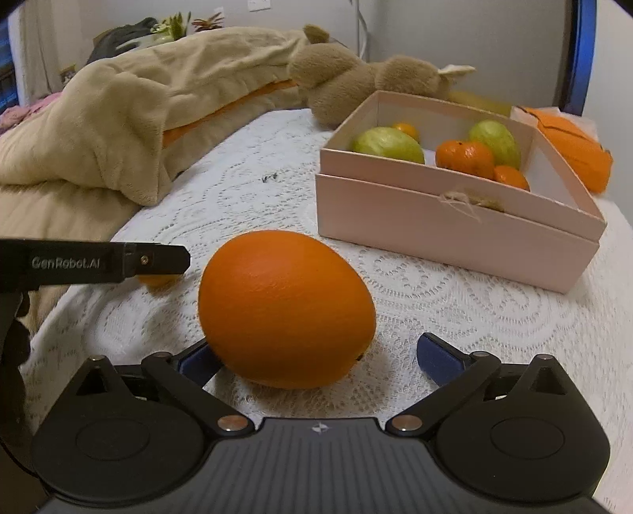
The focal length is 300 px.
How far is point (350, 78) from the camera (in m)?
0.317
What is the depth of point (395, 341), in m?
0.159
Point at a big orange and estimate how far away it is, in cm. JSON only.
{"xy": [286, 308], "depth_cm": 9.2}
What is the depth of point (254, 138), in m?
0.371
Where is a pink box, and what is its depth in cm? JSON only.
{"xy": [454, 213], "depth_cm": 16.2}
